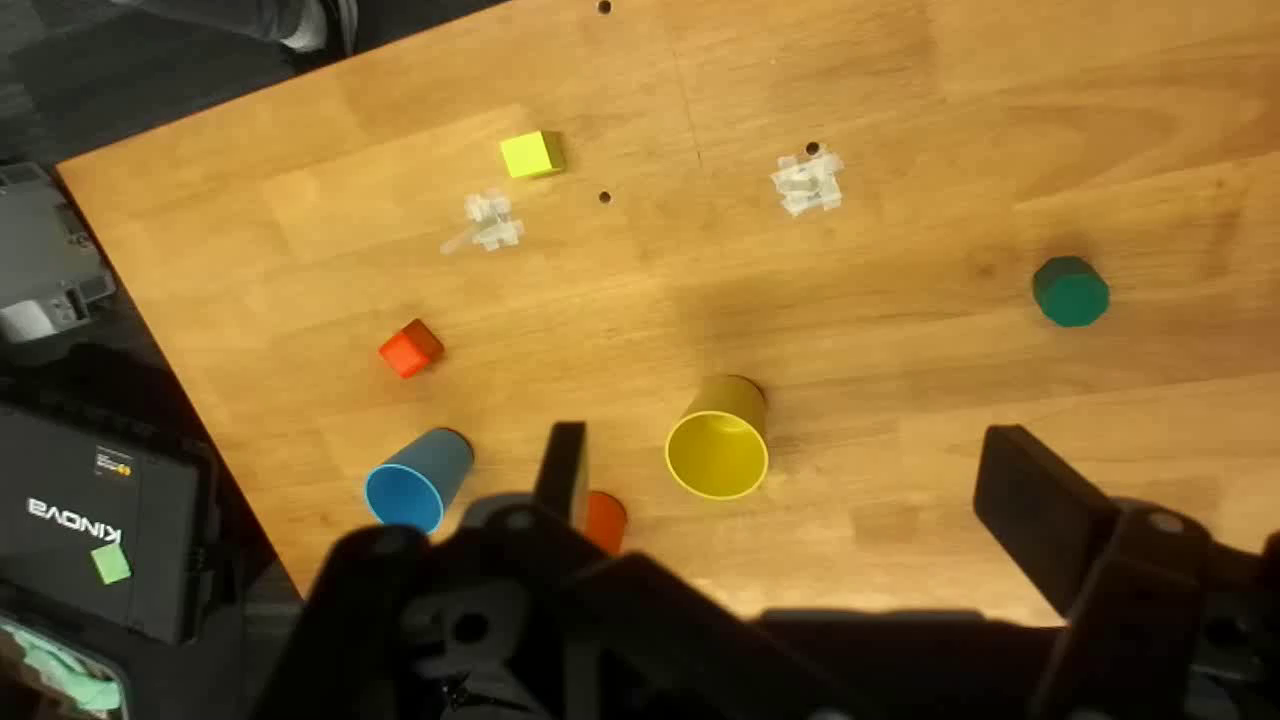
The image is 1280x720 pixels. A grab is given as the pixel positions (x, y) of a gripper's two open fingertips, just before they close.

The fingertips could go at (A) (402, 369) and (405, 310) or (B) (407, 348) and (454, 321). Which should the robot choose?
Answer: A

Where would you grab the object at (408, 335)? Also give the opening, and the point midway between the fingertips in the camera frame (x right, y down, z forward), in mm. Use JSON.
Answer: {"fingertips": [[389, 315], [438, 378]], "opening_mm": 72, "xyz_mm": [-208, -15, 667]}

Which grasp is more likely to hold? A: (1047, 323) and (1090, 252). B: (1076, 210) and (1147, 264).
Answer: A

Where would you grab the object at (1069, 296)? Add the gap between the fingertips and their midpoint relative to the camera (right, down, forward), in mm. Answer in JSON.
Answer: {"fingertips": [[1023, 313], [1111, 261]], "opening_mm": 60, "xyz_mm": [286, -52, 496]}

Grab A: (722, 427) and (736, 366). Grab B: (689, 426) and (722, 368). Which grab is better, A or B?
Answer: A

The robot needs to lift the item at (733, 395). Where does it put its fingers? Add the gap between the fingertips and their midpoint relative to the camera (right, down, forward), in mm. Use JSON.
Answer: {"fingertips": [[683, 385], [779, 421]], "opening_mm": 77, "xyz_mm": [67, 30, 558]}

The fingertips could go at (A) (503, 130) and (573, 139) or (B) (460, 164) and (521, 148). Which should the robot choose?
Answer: A

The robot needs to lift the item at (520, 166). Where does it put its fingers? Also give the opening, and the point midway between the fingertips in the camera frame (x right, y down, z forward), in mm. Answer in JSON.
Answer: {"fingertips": [[511, 110], [571, 188]], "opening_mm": 72, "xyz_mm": [-77, -163, 556]}

